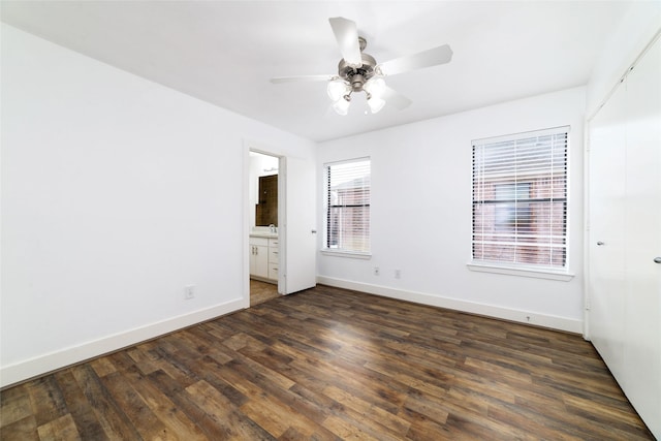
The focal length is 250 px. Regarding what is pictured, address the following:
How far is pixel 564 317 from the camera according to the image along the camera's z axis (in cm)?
266

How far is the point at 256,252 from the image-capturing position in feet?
16.0

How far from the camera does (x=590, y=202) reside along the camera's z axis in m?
2.40

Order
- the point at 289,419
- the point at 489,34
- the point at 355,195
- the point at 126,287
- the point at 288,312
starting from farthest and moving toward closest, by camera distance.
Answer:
the point at 355,195 > the point at 288,312 > the point at 126,287 > the point at 489,34 > the point at 289,419

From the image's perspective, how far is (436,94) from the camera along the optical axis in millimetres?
2768

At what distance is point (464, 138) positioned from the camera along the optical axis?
3.24m

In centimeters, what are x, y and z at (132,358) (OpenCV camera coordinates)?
(-167, 117, 215)

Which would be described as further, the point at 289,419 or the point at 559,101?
the point at 559,101

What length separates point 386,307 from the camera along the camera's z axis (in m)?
3.43

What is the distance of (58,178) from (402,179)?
3.65 metres

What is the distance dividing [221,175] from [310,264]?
205 cm

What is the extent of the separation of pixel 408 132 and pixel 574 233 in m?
2.24

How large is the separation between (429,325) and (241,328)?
6.76ft

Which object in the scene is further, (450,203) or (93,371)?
(450,203)

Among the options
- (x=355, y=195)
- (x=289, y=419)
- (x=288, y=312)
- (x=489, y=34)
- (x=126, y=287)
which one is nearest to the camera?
(x=289, y=419)

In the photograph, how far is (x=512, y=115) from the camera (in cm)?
294

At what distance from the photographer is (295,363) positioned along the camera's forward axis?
209 centimetres

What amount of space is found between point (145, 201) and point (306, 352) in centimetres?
212

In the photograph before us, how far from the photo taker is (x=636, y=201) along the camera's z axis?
5.05ft

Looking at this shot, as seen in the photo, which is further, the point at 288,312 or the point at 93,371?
the point at 288,312

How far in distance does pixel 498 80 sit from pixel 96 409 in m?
4.13

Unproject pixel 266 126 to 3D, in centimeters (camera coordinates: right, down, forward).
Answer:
(-92, -137, 370)

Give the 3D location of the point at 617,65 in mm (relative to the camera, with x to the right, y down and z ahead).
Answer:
(2040, -1103, 1808)
